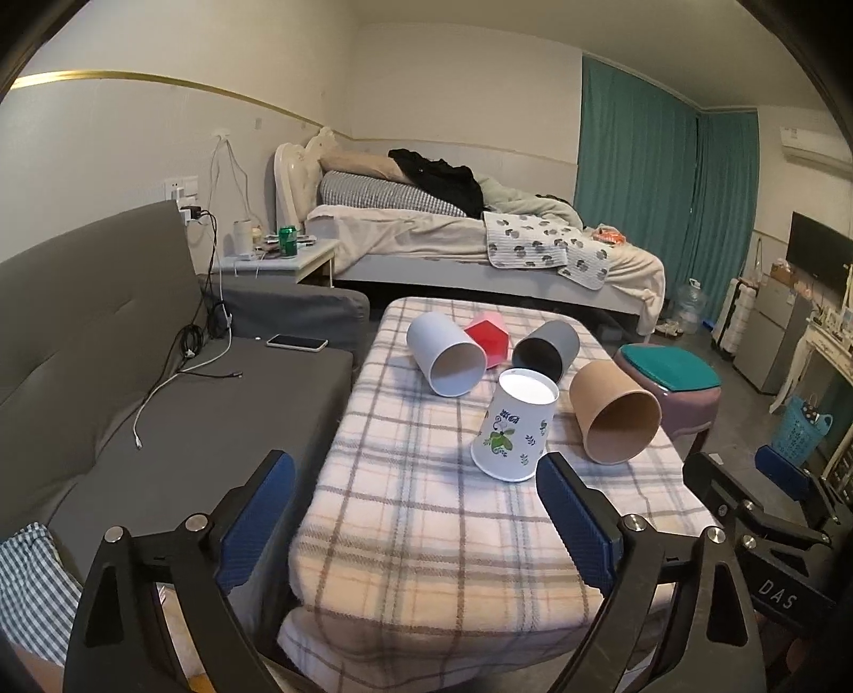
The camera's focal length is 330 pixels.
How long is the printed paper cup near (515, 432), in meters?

0.102

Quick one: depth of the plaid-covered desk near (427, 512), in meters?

0.241

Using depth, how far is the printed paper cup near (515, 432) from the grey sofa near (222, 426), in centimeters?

56.6

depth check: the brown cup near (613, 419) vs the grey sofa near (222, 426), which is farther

grey sofa

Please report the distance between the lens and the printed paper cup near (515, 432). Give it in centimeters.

25.3

